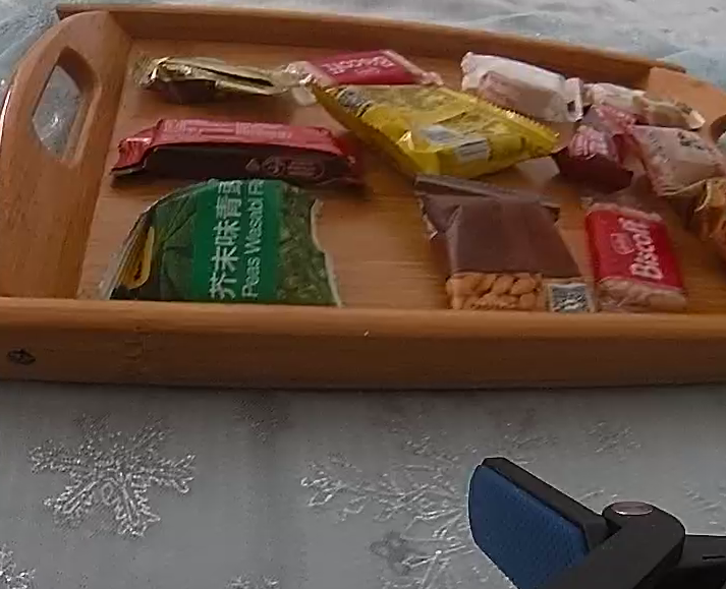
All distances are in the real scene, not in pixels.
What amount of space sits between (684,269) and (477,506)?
18.3 cm

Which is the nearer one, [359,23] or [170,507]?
[170,507]

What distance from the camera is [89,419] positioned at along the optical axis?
7.27 inches

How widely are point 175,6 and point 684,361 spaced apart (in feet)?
0.970

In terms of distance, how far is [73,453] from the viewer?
0.576ft

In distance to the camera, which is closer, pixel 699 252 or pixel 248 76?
pixel 699 252

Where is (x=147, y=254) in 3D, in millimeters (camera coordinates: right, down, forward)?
(-61, -11, 210)

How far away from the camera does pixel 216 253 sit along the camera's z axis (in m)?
0.210

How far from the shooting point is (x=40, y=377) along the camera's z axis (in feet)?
0.613

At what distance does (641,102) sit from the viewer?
0.371 metres

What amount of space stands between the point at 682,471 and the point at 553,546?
0.118 m

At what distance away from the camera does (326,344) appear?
195 mm

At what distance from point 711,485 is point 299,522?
121 millimetres

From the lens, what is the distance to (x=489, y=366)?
0.686 ft

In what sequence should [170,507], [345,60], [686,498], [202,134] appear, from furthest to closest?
[345,60] > [202,134] > [686,498] > [170,507]

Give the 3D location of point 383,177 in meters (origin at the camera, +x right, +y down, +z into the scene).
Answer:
(0.008, -0.044, 0.287)

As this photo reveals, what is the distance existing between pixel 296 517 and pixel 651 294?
0.144m

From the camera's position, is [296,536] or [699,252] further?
[699,252]

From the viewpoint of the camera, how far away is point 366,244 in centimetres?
25.3

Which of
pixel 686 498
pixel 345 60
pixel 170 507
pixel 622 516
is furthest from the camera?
pixel 345 60

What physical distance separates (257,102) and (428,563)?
22.1 cm

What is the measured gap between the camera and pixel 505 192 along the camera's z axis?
0.851ft

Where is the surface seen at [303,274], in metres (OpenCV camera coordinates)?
(-0.016, -0.006, 0.213)
